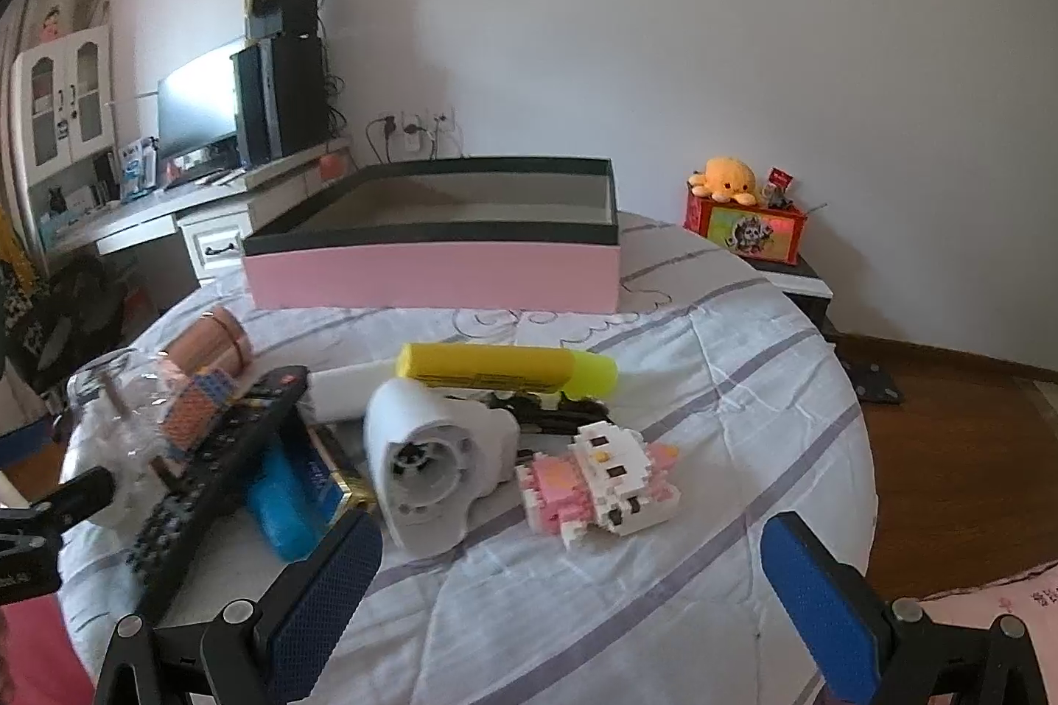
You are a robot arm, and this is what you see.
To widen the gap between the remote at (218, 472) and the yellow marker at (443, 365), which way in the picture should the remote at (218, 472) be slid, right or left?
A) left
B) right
A)
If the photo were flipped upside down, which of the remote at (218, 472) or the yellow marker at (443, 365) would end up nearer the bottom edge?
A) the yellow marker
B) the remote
A)
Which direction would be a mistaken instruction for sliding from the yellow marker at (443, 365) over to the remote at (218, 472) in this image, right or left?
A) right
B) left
A)
